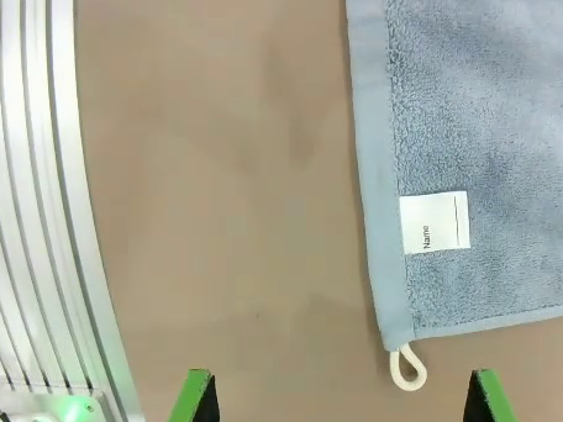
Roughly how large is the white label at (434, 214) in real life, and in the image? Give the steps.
Actual size ~ 3.0 cm
Opposite edges: (432, 193), (438, 250)
Size in the image = sqrt((438 - 432)**2 + (250 - 193)**2) = 57 px
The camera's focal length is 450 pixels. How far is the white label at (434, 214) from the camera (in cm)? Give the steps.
Depth = focal length * actual size / size in the image = 450 * 3.0 / 57 = 23.7 cm
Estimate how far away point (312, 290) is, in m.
0.236
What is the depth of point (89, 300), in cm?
38.6
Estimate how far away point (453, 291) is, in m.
0.237
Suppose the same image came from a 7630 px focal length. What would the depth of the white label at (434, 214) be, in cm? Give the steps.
Depth = focal length * actual size / size in the image = 7630 * 3.0 / 57 = 401.6 cm
